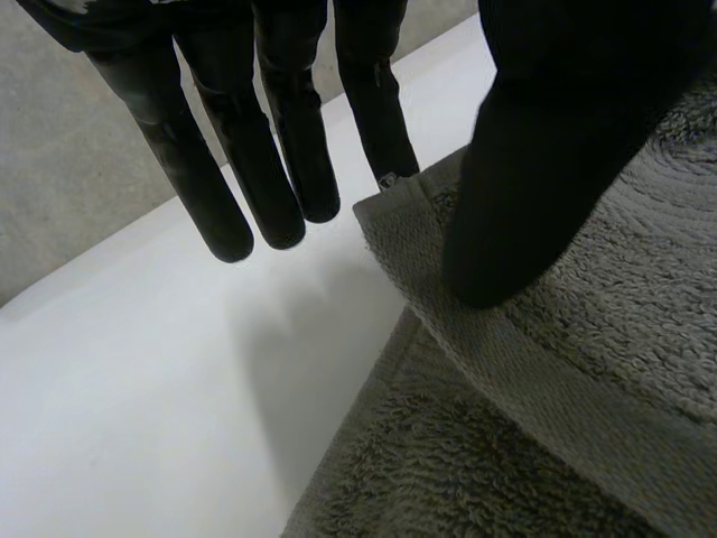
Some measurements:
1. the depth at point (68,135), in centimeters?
That's 50.1 cm.
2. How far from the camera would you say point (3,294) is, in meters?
Depth: 0.536 m.
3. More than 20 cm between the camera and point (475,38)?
yes
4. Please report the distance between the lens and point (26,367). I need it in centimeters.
30.0 cm from the camera.
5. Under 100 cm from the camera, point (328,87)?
yes
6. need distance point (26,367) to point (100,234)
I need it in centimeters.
Roughly 29.1 cm in a straight line.
